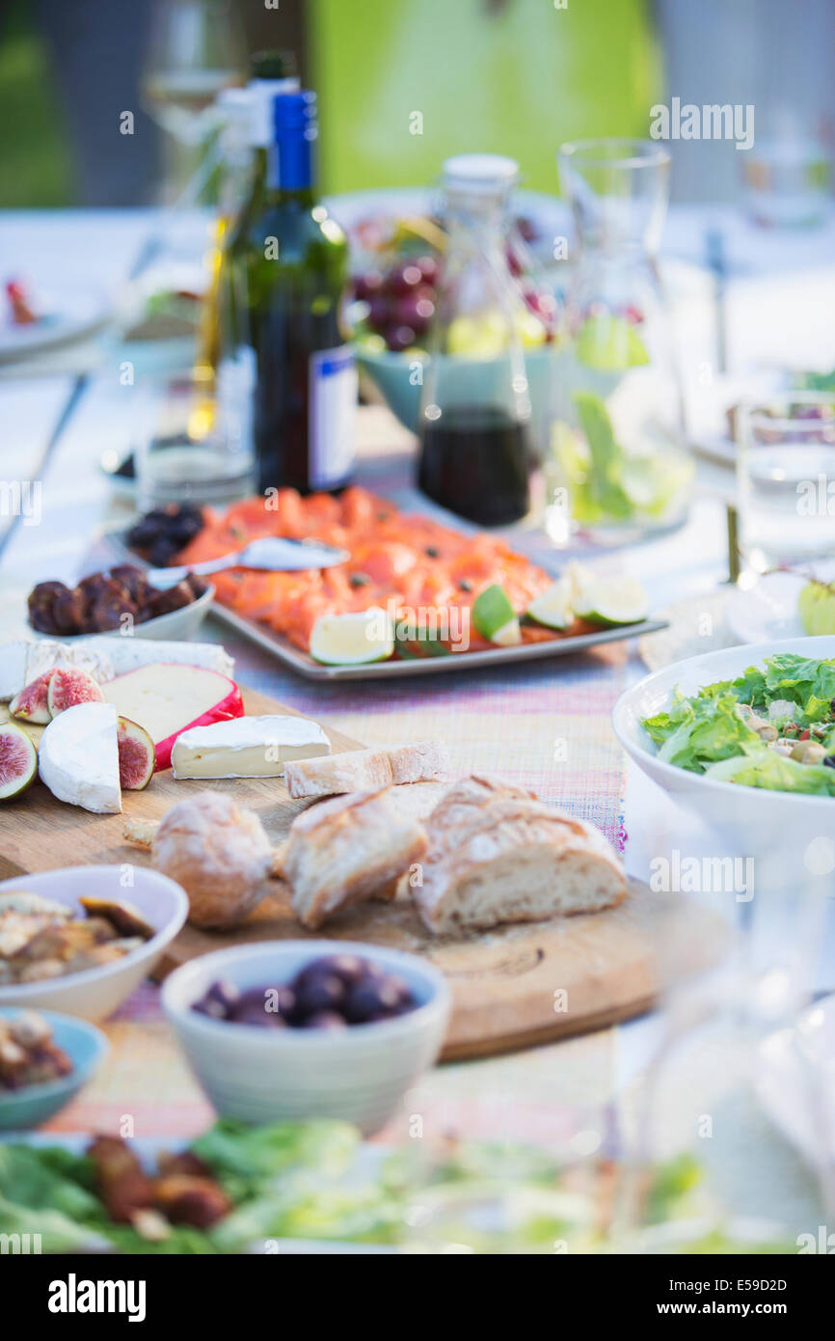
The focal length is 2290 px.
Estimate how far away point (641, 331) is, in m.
1.638
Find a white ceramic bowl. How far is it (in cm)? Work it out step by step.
Position in the image: (305, 1053)
Edges: (174, 1026), (439, 1048)
Size in pixels = √((439 - 174)² + (1048 - 1026)²) = 266 px
True size ≈ 11.4 cm
Depth = focal length × true size / size in pixels = 2290 × 11.4 / 266 = 98.1 cm
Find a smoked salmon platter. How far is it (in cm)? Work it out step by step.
Position in the image: (385, 588)
Edges: (112, 543), (659, 628)
Size in pixels = √((659 - 112)² + (628 - 543)²) = 554 px
True size ≈ 35.6 cm
Depth = focal length × true size / size in pixels = 2290 × 35.6 / 554 = 147.2 cm
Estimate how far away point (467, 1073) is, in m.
1.054
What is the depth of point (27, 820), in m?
1.234
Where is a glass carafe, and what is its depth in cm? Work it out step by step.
Position in the image: (615, 357)
Edges: (615, 140), (615, 542)
Size in pixels = 542 - 140 = 402 px
True size ≈ 28.8 cm
Depth = focal length × true size / size in pixels = 2290 × 28.8 / 402 = 164.1 cm
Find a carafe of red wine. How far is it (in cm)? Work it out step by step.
Position in the image: (477, 356)
Edges: (477, 154), (477, 522)
Size in pixels = 522 - 154 = 368 px
True size ≈ 26.6 cm
Depth = focal length × true size / size in pixels = 2290 × 26.6 / 368 = 165.5 cm
